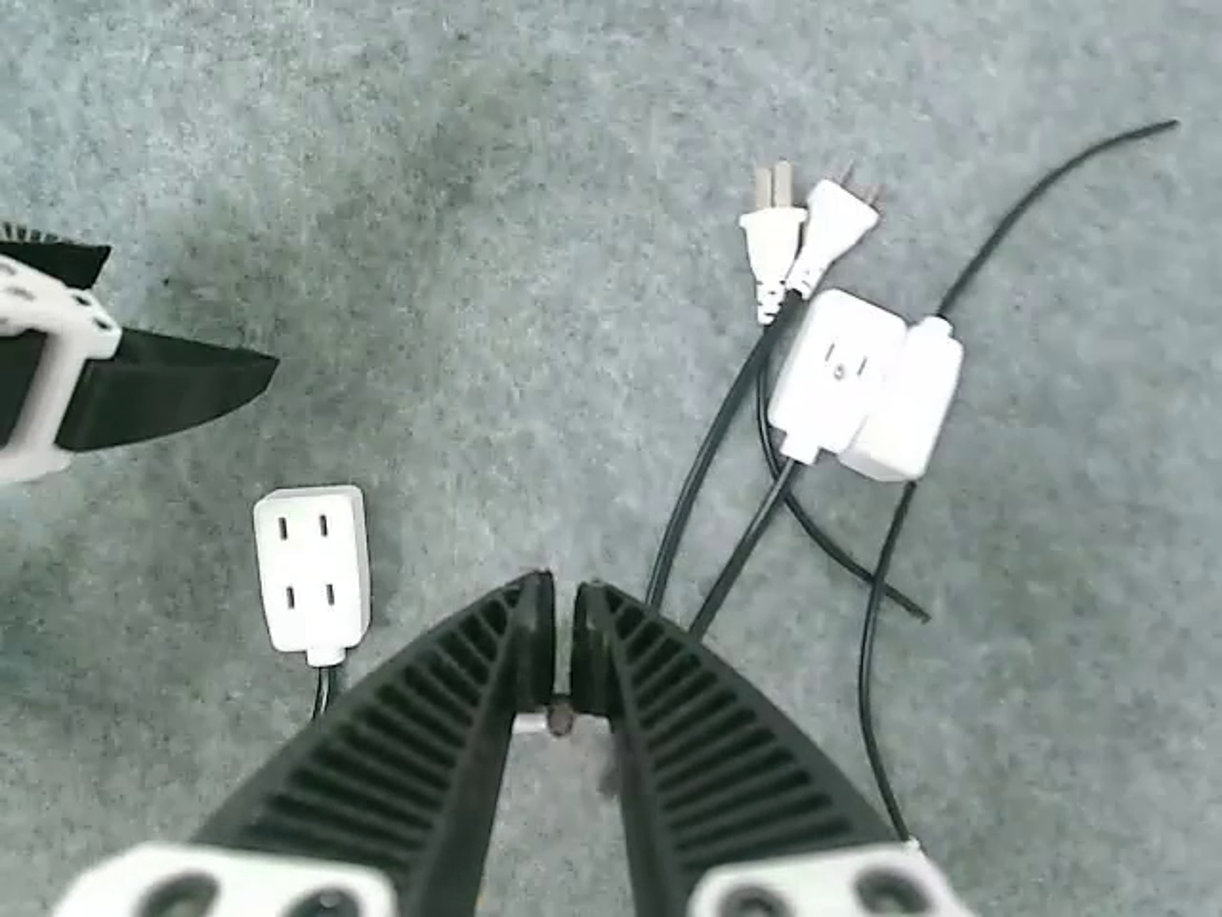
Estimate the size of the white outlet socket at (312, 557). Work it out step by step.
True size ≈ 6.0 cm
Opposite edges: (308, 487), (320, 666)
Size in pixels = √((320 − 308)² + (666 − 487)²) = 179 px
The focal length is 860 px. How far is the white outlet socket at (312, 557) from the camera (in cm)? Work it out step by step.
Distance from the camera = focal length × true size / size in pixels = 860 × 6.0 / 179 = 28.8 cm
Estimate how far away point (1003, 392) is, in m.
0.318
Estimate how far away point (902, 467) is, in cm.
28.9
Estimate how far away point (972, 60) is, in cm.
31.9
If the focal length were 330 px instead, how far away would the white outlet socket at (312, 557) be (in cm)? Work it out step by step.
Distance from the camera = focal length × true size / size in pixels = 330 × 6.0 / 179 = 11.1 cm
